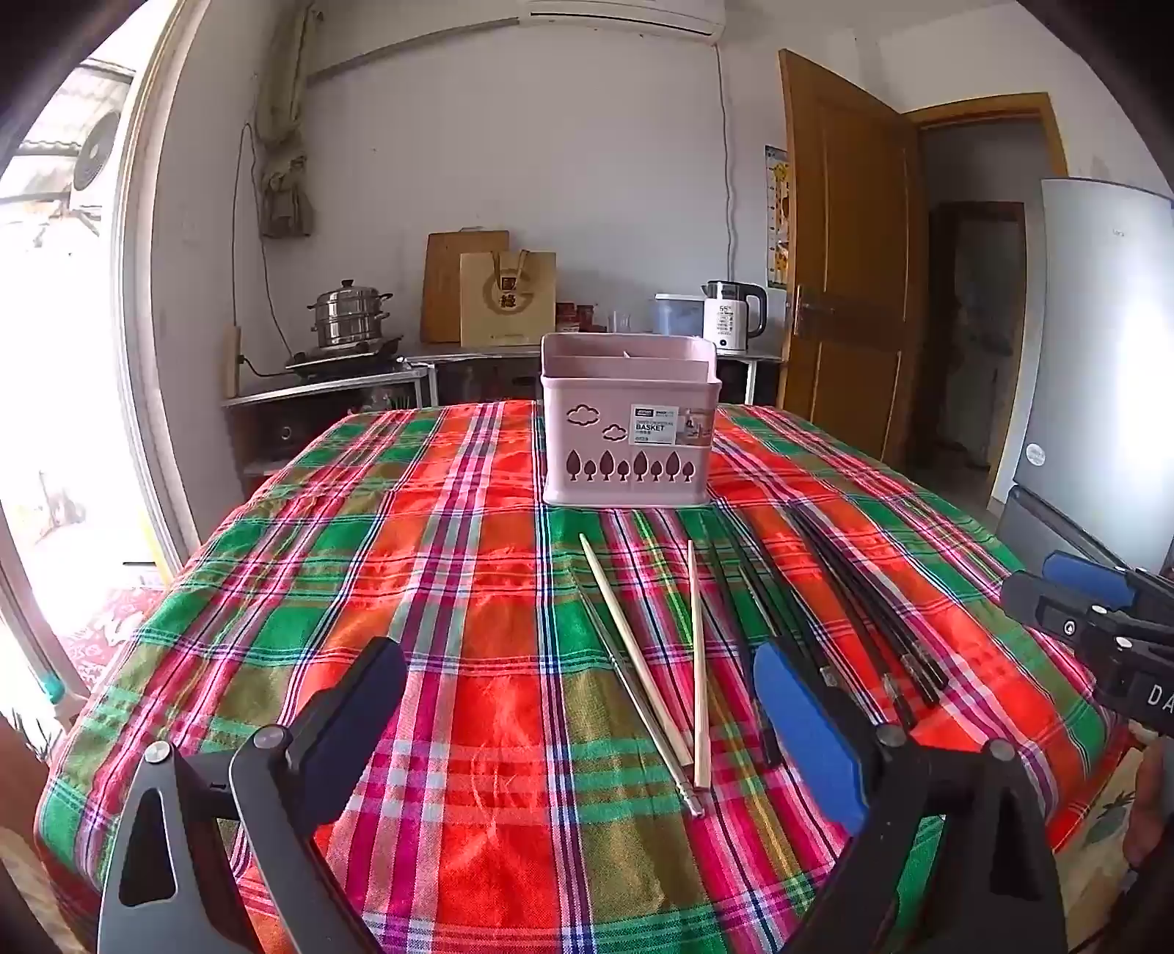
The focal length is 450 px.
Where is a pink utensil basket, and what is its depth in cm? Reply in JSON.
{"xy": [628, 426], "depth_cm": 35.7}
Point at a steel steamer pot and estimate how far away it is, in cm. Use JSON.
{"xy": [349, 316], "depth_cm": 121.2}
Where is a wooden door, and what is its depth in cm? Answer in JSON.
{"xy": [844, 294], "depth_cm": 126.8}
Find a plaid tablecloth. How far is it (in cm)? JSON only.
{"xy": [412, 573], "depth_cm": 28.8}
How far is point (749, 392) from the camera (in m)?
1.364
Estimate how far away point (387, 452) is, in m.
0.506
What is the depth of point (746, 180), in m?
1.406
